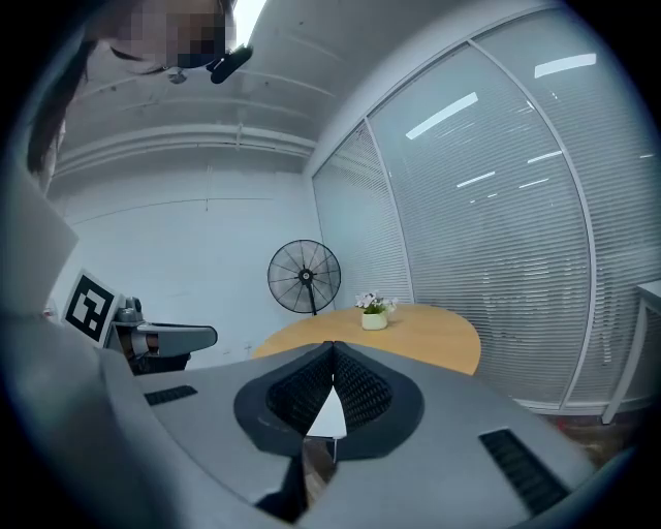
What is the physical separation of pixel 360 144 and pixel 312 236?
1.262m

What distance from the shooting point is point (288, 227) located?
6.522 feet

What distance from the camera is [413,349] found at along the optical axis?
1.503 ft

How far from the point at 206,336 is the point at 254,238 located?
72.33 inches

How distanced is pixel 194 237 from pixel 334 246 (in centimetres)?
163.0

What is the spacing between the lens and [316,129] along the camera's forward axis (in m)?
1.785

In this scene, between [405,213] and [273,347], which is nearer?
[273,347]

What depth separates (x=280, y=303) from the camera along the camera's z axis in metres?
1.547

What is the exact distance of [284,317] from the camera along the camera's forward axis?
5.970 ft

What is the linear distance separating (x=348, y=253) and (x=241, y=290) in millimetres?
1278

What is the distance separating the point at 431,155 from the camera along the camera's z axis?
79.2 cm

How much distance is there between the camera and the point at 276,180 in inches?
78.77

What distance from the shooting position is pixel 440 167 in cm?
76.7

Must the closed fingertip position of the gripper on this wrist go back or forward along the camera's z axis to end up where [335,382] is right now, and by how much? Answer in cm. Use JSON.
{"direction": "back", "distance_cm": 1.9}

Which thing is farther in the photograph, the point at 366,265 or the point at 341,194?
the point at 341,194

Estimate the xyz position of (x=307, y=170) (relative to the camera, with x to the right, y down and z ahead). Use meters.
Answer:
(-0.391, -1.390, 2.094)

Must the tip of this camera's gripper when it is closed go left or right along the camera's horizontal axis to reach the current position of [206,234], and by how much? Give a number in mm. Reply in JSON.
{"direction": "left", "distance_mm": 1456}

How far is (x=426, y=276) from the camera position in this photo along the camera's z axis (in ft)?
3.179

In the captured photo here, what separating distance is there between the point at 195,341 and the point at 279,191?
7.354ft

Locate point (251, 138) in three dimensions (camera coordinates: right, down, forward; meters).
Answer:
(-1.003, -1.537, 1.468)

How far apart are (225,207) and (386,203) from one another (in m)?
1.812

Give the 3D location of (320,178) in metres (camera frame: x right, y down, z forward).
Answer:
(-0.168, -1.123, 1.869)

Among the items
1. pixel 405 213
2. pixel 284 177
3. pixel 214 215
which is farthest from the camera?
pixel 284 177

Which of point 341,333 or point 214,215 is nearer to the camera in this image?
point 341,333

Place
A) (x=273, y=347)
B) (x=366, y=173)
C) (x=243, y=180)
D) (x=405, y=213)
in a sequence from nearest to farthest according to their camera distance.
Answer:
(x=273, y=347) < (x=405, y=213) < (x=366, y=173) < (x=243, y=180)

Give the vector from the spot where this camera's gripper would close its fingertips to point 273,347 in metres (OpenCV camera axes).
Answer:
(-0.277, 0.336, 0.549)

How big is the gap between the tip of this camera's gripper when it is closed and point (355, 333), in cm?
66.6
